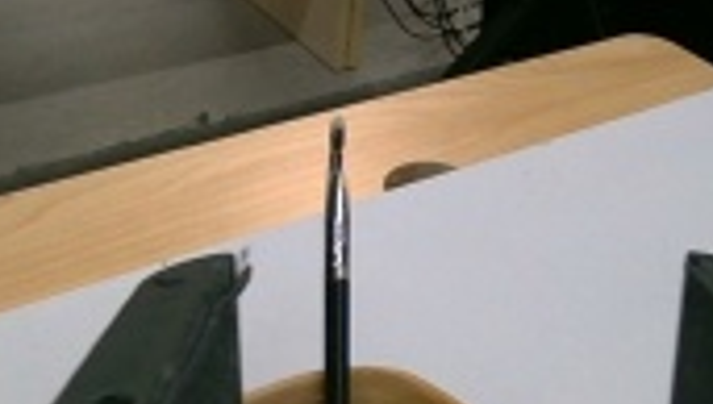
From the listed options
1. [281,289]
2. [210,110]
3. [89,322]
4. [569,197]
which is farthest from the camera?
[210,110]

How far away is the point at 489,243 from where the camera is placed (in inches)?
14.89

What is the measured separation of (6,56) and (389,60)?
2.394 feet

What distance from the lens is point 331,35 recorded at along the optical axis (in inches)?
69.81

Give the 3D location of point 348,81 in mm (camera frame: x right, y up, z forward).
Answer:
(-16, 229, 1759)

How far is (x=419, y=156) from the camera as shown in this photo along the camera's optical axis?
461mm

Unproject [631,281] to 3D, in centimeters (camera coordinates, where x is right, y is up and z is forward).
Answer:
(11.3, -3.3, 36.8)

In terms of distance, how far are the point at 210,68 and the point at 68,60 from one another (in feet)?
0.86

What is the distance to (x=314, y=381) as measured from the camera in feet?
0.68

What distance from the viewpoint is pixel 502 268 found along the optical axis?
1.204 ft

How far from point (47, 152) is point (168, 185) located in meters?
1.14

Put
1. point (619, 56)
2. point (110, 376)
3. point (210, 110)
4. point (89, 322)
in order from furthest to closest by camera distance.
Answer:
point (210, 110)
point (619, 56)
point (89, 322)
point (110, 376)

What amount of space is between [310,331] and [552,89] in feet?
0.87

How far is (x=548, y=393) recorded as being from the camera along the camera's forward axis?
313 mm

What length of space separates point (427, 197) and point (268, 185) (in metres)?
0.08

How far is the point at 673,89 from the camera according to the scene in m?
0.54

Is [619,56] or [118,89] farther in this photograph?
[118,89]

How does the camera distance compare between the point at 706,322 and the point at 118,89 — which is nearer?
the point at 706,322

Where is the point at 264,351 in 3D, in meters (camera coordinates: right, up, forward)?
(-0.032, -0.053, 0.317)

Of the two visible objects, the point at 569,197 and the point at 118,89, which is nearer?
the point at 569,197

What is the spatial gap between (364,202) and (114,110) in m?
1.30

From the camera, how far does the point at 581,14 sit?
1511 millimetres

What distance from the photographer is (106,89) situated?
1660mm
